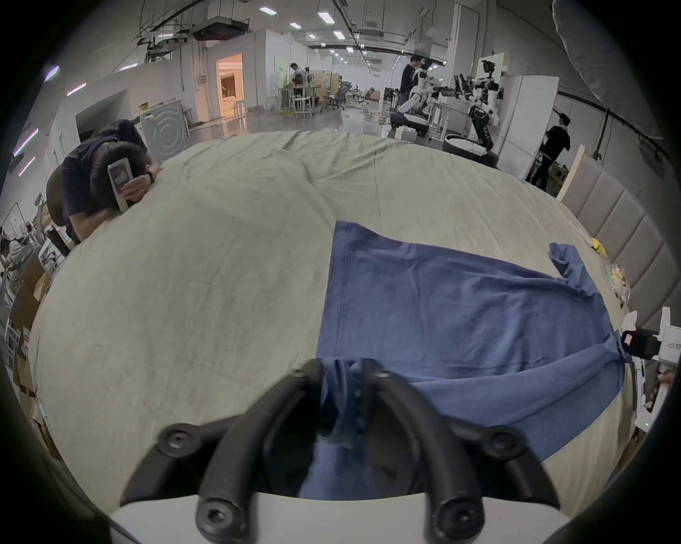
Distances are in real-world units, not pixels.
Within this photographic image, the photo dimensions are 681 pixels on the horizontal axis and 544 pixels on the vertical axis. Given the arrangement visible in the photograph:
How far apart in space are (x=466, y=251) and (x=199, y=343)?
13.39 inches

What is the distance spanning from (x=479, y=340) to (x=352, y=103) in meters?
6.772

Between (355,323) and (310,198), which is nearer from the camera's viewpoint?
(355,323)

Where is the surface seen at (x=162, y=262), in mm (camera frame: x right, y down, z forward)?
(-251, -15, 213)

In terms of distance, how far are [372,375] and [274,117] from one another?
5.515m

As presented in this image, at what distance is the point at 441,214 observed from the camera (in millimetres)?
313

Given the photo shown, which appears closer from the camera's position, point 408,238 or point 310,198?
point 408,238

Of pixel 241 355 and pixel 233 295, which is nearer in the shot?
pixel 241 355

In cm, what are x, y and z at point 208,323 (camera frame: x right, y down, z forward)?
(-13.0, 5.0, 16.8)

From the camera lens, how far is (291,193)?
1.055ft

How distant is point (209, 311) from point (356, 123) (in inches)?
171.92

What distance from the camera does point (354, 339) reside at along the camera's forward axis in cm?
16.9

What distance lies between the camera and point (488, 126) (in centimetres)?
158.1

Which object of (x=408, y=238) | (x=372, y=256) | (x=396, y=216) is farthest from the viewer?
(x=396, y=216)

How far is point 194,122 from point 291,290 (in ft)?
24.825

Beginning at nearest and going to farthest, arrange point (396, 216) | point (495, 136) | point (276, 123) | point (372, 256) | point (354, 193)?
1. point (372, 256)
2. point (396, 216)
3. point (354, 193)
4. point (495, 136)
5. point (276, 123)

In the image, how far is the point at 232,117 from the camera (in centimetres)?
430.1

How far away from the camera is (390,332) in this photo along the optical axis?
6.82 inches

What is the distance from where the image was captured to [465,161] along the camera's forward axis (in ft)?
1.988

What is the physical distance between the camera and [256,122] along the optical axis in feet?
11.404

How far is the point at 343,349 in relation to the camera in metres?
0.162

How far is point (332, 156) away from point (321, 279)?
393mm

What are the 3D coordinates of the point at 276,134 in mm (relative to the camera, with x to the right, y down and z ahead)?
(-245, -533, 634)
